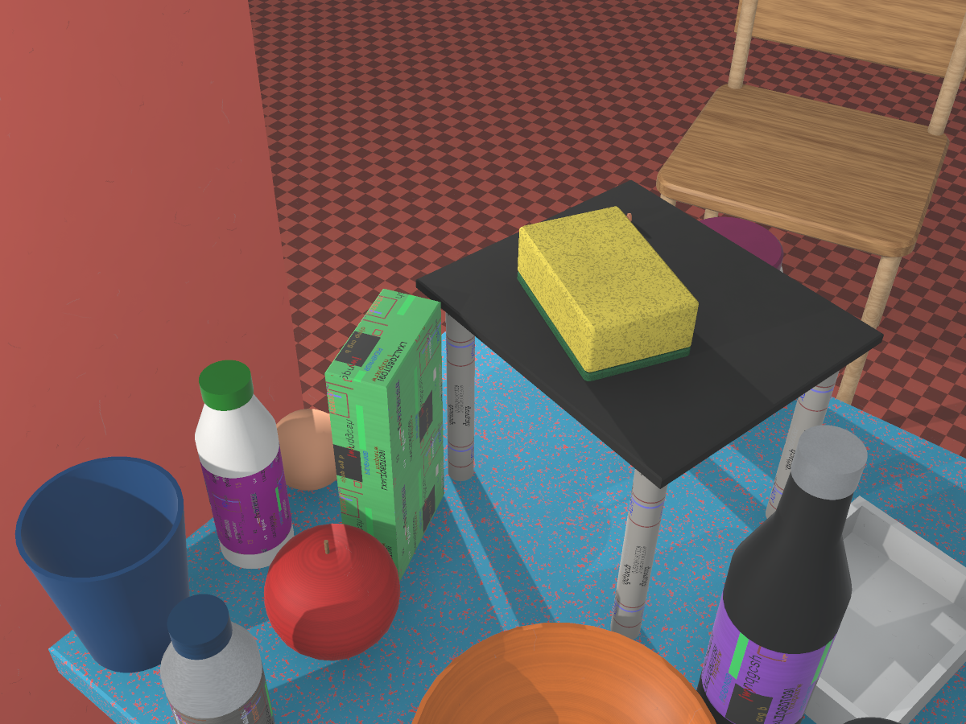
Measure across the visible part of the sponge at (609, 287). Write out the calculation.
Real size: about 7.5 cm
Endpoints: (550, 327), (658, 255)
Size in pixels = sqrt((658 - 550)^2 + (327 - 255)^2) = 130 px
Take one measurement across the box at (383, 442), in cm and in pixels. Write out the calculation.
Real size: about 16.3 cm
Endpoints: (381, 290), (386, 548)
Size in pixels = sqrt((386 - 381)^2 + (548 - 290)^2) = 258 px
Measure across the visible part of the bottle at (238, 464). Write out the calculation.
Real size: about 4.7 cm
Endpoints: (203, 472), (280, 455)
Size in pixels = sqrt((280 - 203)^2 + (472 - 455)^2) = 79 px
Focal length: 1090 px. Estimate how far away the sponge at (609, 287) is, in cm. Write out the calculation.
Distance = focal length * real size / size in pixels = 1090 * 7.5 / 130 = 62.9 cm
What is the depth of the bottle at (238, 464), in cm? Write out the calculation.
Distance = focal length * real size / size in pixels = 1090 * 4.7 / 79 = 64.8 cm
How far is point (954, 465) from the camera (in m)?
0.791
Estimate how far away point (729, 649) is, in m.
0.562
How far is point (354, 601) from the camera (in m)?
0.620
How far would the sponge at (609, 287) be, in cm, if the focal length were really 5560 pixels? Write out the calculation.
Distance = focal length * real size / size in pixels = 5560 * 7.5 / 130 = 320.8 cm
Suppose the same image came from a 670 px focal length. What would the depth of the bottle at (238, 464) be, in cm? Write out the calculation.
Distance = focal length * real size / size in pixels = 670 * 4.7 / 79 = 39.9 cm
